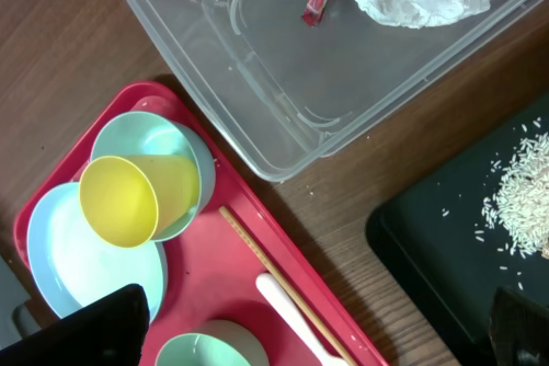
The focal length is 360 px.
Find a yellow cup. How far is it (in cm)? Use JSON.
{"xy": [139, 189], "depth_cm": 30.5}
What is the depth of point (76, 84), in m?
0.385
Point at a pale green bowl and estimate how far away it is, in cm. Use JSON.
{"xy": [139, 134], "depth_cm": 34.4}
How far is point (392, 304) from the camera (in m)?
0.331
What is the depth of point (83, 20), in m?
0.370
